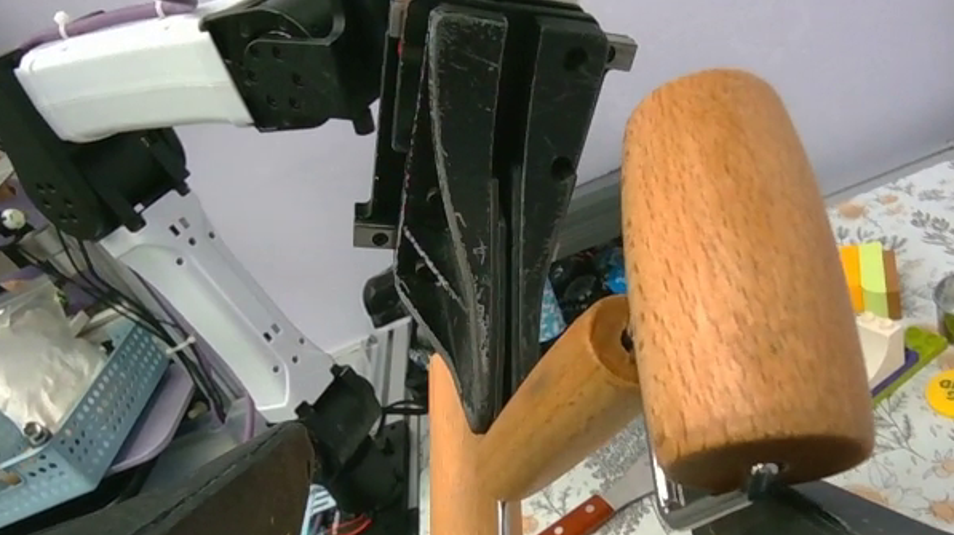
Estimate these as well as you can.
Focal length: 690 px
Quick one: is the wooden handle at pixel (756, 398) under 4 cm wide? yes
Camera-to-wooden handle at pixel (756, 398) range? about 8.0 cm
